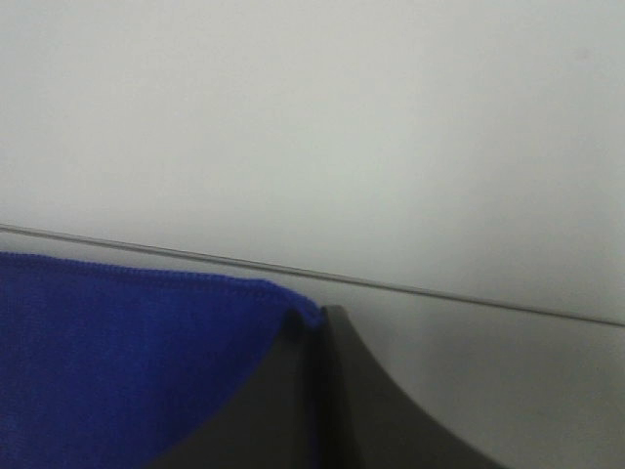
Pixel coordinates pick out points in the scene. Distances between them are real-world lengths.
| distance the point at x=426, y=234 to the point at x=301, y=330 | 3.5 inches |
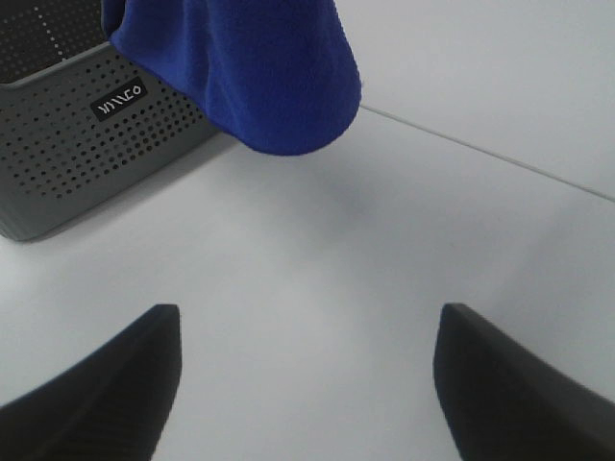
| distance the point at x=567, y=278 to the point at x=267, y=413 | 9.6 inches |
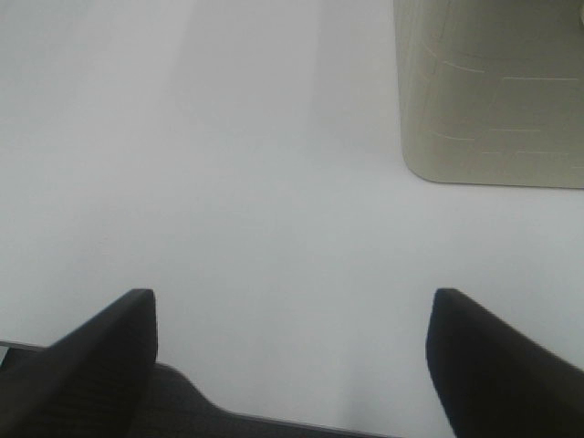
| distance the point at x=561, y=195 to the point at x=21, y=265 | 17.5 inches |
